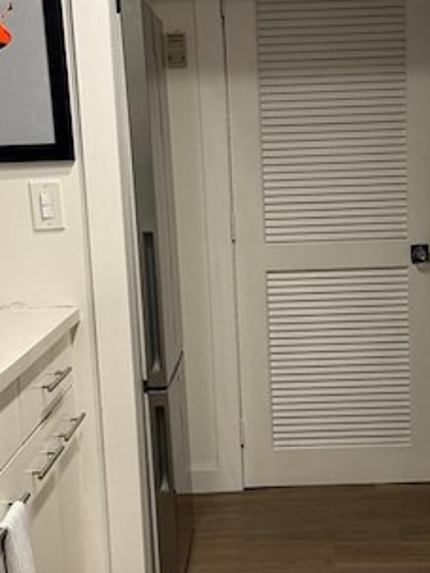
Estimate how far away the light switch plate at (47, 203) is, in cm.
283.4
